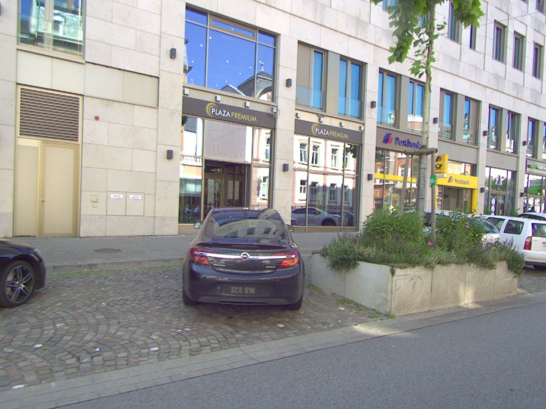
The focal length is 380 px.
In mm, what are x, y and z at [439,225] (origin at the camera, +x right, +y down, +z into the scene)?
(3579, 447, 8502)

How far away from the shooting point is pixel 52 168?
36.3ft

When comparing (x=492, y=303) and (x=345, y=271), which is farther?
(x=492, y=303)

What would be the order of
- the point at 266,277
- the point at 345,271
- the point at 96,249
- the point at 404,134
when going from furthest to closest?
the point at 404,134 > the point at 96,249 > the point at 345,271 > the point at 266,277

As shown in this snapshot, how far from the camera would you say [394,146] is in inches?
778

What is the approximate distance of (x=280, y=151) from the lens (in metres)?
15.7

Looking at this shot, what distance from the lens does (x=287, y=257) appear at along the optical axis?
4974 millimetres

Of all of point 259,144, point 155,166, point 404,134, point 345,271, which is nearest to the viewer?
point 345,271

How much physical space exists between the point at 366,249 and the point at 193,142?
5957cm

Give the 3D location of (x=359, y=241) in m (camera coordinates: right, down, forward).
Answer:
(1.52, 0.64, 6.90)

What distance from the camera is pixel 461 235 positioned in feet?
25.3

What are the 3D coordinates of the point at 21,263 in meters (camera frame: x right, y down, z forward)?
(-3.75, 0.84, 5.45)

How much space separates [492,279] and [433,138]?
49.9ft

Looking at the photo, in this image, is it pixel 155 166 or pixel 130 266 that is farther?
pixel 155 166

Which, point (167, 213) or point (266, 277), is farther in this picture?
point (167, 213)

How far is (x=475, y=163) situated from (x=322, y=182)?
25.6m

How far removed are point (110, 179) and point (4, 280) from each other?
23.6 ft

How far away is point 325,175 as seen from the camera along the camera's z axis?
49.1 metres

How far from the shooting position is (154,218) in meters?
12.7

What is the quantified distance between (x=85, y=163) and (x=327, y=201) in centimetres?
4002

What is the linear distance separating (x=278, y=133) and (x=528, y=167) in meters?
21.3

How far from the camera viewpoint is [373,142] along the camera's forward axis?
18796 mm

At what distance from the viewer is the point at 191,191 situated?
37658 millimetres
